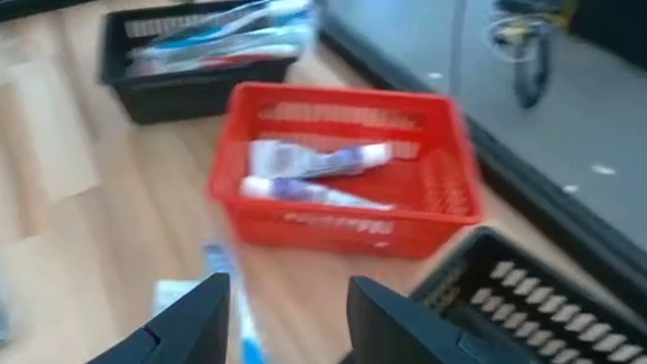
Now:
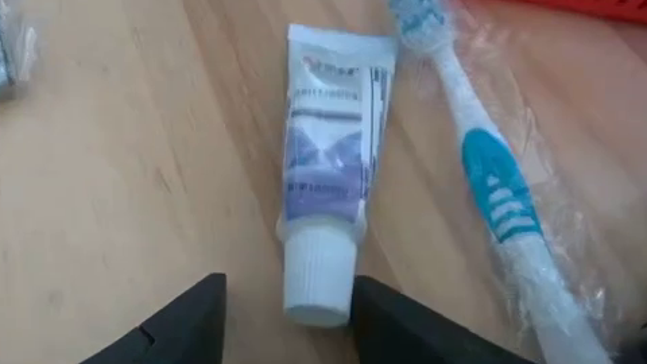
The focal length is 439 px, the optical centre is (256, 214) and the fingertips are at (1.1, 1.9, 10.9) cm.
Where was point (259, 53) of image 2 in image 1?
[140, 297]
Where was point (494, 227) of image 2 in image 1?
out of view
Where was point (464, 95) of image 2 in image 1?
[243, 315]
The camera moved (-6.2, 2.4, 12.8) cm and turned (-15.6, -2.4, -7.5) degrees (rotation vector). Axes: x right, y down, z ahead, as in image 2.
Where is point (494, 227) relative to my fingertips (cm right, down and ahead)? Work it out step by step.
In image 1: out of view, so can't triangulate
Depth by eye ~ 11.5 cm
Right of the camera = (x - centre x) * depth / focal length = (494 - 256) * 11.5 / 439 = 6.2 cm
Down from the camera = (y - centre y) * depth / focal length = (227 - 214) * 11.5 / 439 = 0.3 cm
Offset = (right, down, depth) - fingertips = (6.2, 0.3, 11.5) - (1.1, 1.9, 10.9) = (5.1, -1.6, 0.6) cm
Between the fingers? no
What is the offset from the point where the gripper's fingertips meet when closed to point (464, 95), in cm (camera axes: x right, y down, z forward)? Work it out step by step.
In image 1: (243, 315)
Lens distortion: small
Without the rotation = (243, 315) rotated by (15.6, 2.4, 7.5) degrees = (257, 193)
Shift in x = 257 - 464 = -207 px
Pixels from centre = 257 - 256 = 1 px
Depth = (focal length * move right - pixels from centre * move ahead) / shift = (439 * (-6.2) - 1 * 12.8) / (-207) = (-2721.8 - 12.8) / (-207) = -2734.6 / (-207) = 13.2 cm
Right of the camera = (x - centre x) * depth / focal length = (464 - 256) * 13.2 / 439 = 6.3 cm
Down from the camera = (y - centre y) * depth / focal length = (95 - 214) * 13.2 / 439 = -3.6 cm
Offset = (right, down, depth) - fingertips = (6.3, -3.6, 13.2) - (1.1, 1.9, 10.9) = (5.2, -5.5, 2.3) cm
Between the fingers? no
